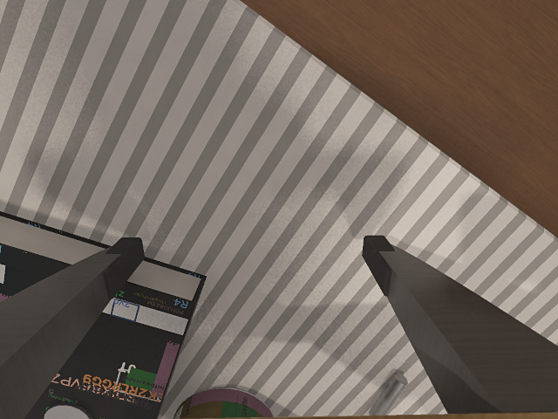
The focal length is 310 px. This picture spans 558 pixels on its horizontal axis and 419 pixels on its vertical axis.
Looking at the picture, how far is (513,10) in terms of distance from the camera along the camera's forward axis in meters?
0.74

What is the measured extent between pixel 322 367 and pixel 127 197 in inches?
5.98

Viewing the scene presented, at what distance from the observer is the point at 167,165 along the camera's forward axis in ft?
0.50

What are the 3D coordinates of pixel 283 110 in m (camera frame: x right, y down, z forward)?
(0.002, -0.046, 0.145)

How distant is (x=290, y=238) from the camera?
0.543ft

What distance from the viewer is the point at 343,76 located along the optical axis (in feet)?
2.55

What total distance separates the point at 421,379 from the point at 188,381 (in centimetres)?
14.8

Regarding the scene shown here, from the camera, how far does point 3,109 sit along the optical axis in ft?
0.47

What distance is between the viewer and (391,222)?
0.16m

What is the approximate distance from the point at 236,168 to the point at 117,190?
6.1 centimetres

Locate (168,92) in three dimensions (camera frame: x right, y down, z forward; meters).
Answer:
(-0.050, -0.053, 0.142)

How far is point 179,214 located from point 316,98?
0.293ft

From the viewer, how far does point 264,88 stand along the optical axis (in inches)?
5.58

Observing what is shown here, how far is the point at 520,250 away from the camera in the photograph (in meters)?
0.17

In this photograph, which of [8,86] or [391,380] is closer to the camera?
[8,86]

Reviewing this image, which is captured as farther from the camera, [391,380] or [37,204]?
[391,380]

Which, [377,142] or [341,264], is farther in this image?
[341,264]
